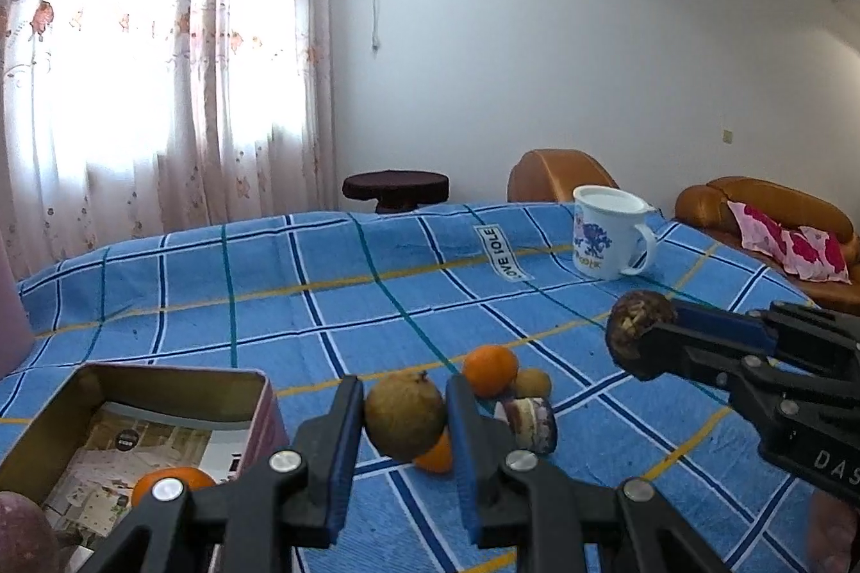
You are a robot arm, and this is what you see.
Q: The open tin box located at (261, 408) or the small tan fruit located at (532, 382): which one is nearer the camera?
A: the open tin box
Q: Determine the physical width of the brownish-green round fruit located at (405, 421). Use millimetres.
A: 25 millimetres
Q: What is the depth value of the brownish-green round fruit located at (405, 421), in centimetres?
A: 10.7 centimetres
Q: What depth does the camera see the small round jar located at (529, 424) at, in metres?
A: 0.192 metres
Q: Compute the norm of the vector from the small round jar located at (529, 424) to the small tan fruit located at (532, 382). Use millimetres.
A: 51 millimetres
